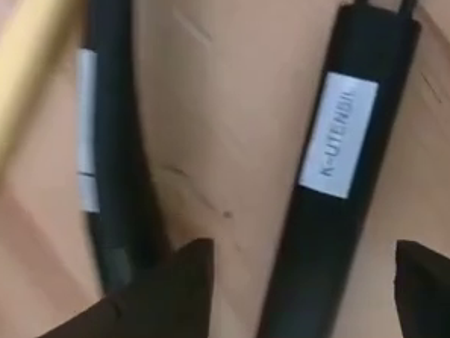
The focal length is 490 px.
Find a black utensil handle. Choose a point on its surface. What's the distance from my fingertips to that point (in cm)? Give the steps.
Where the fingertips would meet: pixel (312, 259), depth ≈ 10.9 cm
Black utensil handle: pixel (338, 188), depth ≈ 11.5 cm
Forward = object depth - fingertip depth = 11.5 - 10.9 = 0.6 cm
Right of the fingertips ≈ 0.7 cm
Down from the fingertips ≈ -1.5 cm
Straight-line distance = sqrt(forward^2 + right^2 + down^2) = sqrt(0.6^2 + 0.7^2 + (-1.5)^2) = 1.8 cm
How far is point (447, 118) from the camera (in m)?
0.12
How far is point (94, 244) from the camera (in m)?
0.12
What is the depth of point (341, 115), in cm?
11.2
